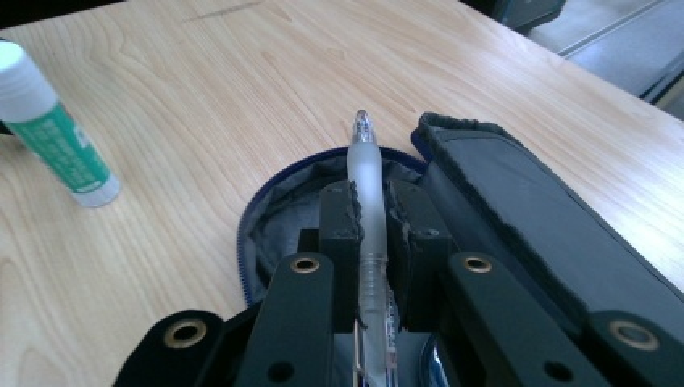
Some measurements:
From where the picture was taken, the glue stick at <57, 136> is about 0.175 m away.
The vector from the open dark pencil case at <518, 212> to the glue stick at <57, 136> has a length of 0.235 m.
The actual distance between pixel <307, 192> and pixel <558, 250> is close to 0.132 m.
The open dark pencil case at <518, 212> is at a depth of 0.176 m.
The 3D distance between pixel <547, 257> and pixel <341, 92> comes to 0.203 m.
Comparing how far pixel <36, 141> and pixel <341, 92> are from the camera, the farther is pixel <341, 92>.
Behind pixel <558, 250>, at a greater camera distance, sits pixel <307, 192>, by 0.043 m.
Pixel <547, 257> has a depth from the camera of 0.155 m.
